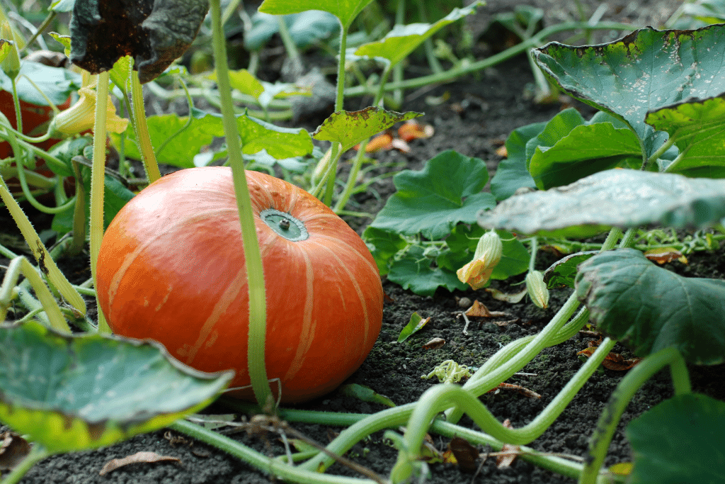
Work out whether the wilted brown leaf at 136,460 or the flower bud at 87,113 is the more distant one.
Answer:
I'd go with the flower bud.
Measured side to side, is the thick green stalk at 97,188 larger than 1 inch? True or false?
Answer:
False
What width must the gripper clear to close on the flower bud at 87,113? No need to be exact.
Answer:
Something like 2 inches.
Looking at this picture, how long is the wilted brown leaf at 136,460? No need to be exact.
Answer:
Approximately 3 inches.
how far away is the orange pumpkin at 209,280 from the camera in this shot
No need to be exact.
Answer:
Around 28 inches.
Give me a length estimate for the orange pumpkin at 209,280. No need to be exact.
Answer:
Best guess, 10 inches.
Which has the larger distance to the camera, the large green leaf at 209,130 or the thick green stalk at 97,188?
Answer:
The large green leaf is farther.
